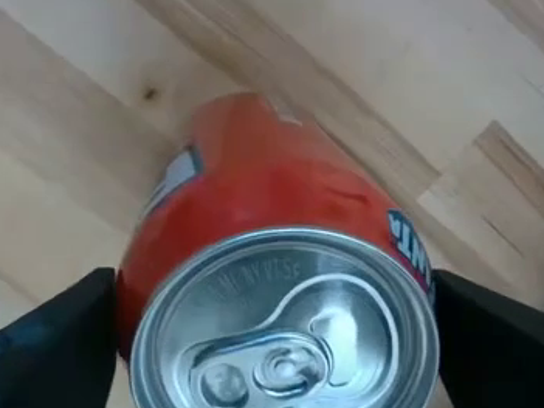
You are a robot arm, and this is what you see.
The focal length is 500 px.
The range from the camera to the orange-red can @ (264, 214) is 8cm.
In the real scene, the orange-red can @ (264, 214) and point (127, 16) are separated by 13cm, point to point.
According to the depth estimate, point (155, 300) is 8cm from the camera.
